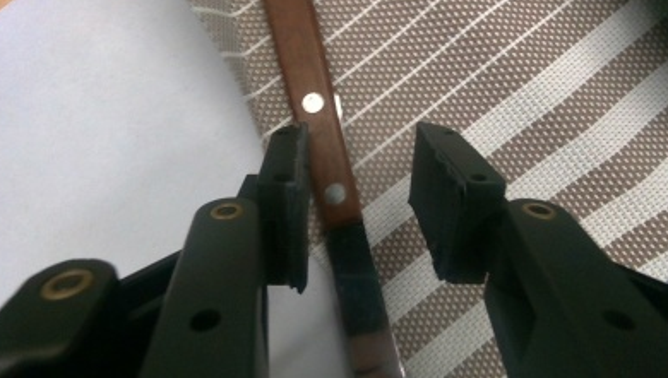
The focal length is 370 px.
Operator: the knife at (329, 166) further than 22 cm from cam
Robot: no
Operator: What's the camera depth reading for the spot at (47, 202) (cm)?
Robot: 11.8 cm
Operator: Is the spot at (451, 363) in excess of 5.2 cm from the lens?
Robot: yes
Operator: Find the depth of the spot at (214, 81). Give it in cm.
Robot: 11.9 cm
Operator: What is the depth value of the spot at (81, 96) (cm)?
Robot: 11.9 cm
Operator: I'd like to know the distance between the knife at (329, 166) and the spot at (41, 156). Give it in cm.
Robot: 9.3 cm
